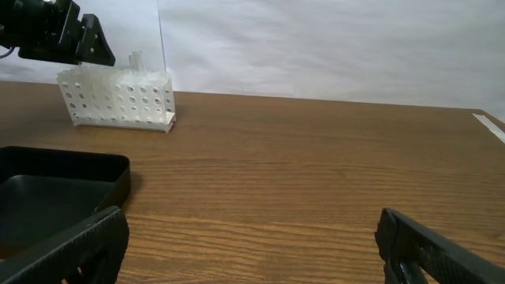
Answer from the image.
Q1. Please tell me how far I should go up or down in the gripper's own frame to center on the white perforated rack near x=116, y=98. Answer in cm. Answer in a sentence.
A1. You'd move 6.4 centimeters down.

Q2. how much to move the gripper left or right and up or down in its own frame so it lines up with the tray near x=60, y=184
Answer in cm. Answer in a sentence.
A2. Move the gripper 25.4 centimeters to the left and 13.2 centimeters down.

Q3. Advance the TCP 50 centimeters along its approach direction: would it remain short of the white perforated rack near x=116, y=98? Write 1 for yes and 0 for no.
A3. 0

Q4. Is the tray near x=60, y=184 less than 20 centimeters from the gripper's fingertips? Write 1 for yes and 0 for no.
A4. 0

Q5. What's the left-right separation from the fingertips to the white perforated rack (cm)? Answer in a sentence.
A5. It's 23.6 centimeters to the left.

